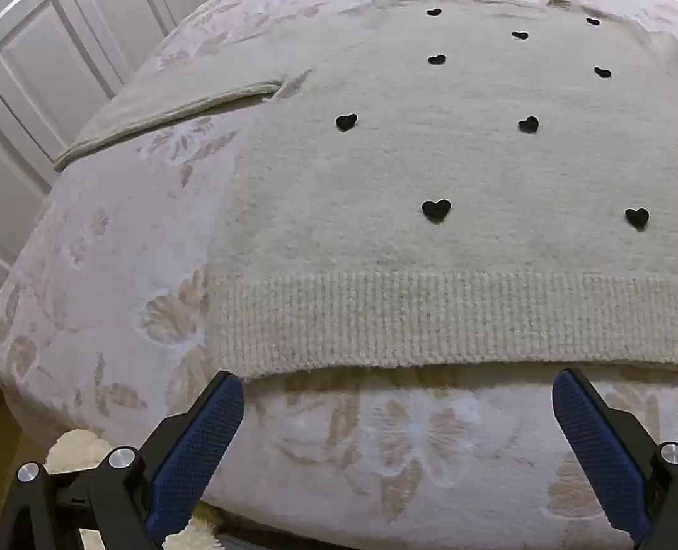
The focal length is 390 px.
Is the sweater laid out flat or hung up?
Laid out flat.
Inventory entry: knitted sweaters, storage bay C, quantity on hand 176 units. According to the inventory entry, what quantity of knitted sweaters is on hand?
The quantity of knitted sweaters on hand is 176 units.
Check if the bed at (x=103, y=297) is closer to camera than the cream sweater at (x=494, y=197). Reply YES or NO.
NO
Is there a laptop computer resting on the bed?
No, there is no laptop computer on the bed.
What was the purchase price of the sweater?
Cannot be determined from the photo.
